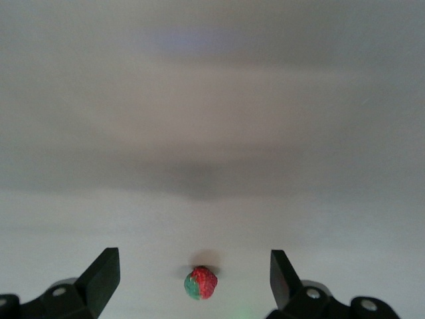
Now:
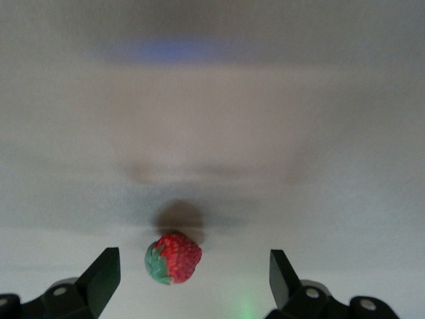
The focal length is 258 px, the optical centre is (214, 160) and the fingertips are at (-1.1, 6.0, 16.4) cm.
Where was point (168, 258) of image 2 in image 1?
[200, 283]
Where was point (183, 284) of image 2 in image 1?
[207, 299]
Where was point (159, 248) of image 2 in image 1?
[194, 277]
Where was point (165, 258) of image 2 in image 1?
[198, 283]
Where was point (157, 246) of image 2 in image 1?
[193, 276]
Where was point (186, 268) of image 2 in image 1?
[210, 289]
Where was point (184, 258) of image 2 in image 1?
[209, 284]
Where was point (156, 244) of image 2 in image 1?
[191, 274]
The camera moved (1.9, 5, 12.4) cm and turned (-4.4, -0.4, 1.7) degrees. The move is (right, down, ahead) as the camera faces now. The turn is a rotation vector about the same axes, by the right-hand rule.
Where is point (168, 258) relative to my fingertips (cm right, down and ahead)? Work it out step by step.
In image 1: (200, 283)
Lens distortion: small
Without the rotation = (200, 283) rotated by (4.4, 0.4, -1.7) degrees = (205, 260)
Shift in x = 205 - 168 = 37 px
Pixels from centre = 205 - 214 = -9 px
Depth = (focal length × move right - pixels from centre × move ahead) / shift = (258 × 1.9 - (-9) × 12.4) / 37 = (490.2 - (-111.6)) / 37 = 601.8 / 37 = 16.3 cm
Right of the camera = (x - centre x) × depth / focal length = (168 - 214) × 16.3 / 258 = -2.9 cm
Down from the camera = (y - centre y) × depth / focal length = (258 - 160) × 16.3 / 258 = 6.2 cm
Offset = (right, down, depth) - fingertips = (-2.9, 6.2, 16.3) - (-1.1, 6.0, 16.4) = (-1.8, 0.2, -0.1) cm
Between the fingers? yes
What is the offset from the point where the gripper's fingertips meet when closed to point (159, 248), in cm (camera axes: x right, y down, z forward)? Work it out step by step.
In image 1: (194, 277)
Lens distortion: small
Without the rotation = (194, 277) rotated by (4.4, 0.4, -1.7) degrees = (199, 254)
Shift in x = 199 - 159 = 40 px
Pixels from centre = 199 - 214 = -15 px
Depth = (focal length × move right - pixels from centre × move ahead) / shift = (258 × 1.9 - (-15) × 12.4) / 40 = (490.2 - (-186)) / 40 = 676.2 / 40 = 16.9 cm
Right of the camera = (x - centre x) × depth / focal length = (159 - 214) × 16.9 / 258 = -3.6 cm
Down from the camera = (y - centre y) × depth / focal length = (248 - 160) × 16.9 / 258 = 5.8 cm
Offset = (right, down, depth) - fingertips = (-3.6, 5.8, 16.9) - (-1.1, 6.0, 16.4) = (-2.5, -0.2, 0.5) cm
Between the fingers? maybe
